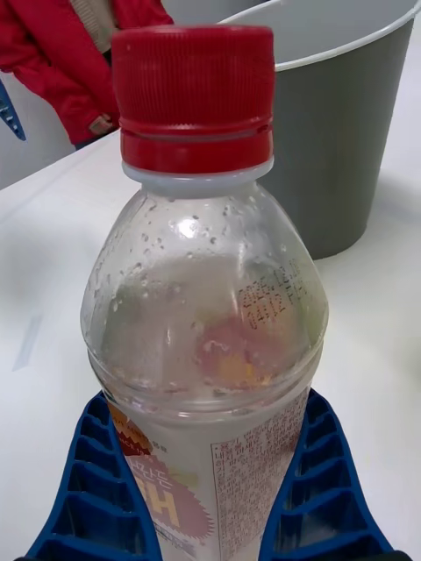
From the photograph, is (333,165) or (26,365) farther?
(26,365)

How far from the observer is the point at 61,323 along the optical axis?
1.471 feet

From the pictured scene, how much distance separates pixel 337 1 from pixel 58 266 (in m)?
0.486

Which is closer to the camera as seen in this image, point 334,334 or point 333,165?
point 333,165

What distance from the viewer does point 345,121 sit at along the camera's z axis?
27.6 cm

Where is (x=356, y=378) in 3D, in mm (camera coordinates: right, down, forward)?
(136, 86, 311)

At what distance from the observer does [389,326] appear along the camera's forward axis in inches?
13.20

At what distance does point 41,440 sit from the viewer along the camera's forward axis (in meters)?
0.342

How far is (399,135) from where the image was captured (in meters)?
0.531

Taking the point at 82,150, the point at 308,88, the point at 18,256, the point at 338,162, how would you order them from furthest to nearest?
the point at 82,150 > the point at 18,256 > the point at 338,162 > the point at 308,88

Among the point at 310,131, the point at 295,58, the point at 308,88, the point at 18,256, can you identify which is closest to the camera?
the point at 308,88

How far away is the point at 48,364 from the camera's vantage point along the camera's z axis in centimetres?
40.7

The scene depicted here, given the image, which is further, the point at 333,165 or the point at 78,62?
the point at 78,62

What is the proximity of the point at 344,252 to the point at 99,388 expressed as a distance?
0.320 metres

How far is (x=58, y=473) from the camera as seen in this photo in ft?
1.034

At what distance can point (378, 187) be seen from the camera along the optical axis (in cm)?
47.0

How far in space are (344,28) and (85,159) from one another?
594mm

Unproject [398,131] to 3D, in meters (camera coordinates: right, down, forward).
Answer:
(0.303, -0.241, 0.539)

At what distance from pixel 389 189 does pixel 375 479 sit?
1.187 ft

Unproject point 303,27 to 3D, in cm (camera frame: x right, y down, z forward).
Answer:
(10.6, -28.3, 37.6)

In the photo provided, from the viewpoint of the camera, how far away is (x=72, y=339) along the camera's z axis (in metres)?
0.424

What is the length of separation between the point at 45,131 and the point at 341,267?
1142 mm

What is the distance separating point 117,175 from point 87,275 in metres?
0.277
